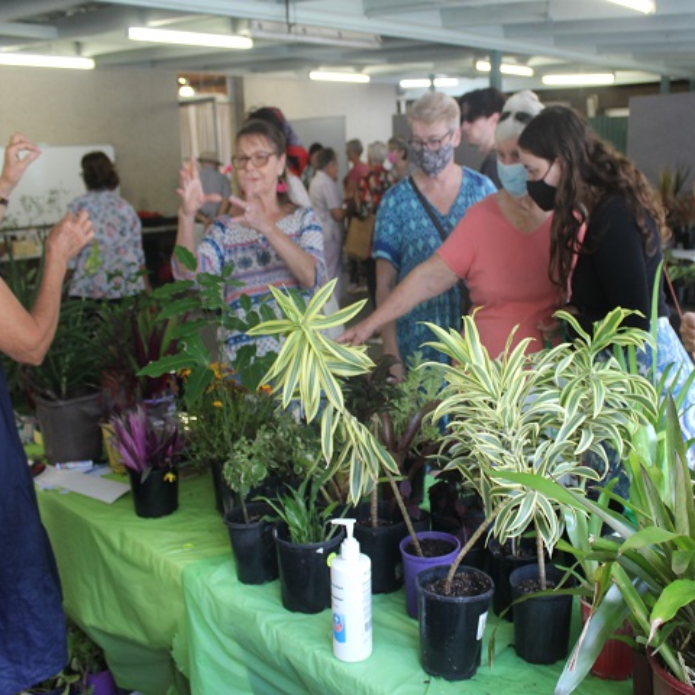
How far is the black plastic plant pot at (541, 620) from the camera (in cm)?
135.7
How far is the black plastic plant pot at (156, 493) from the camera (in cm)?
202.3
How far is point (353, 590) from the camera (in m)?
1.377
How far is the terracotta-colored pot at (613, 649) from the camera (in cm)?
130.8
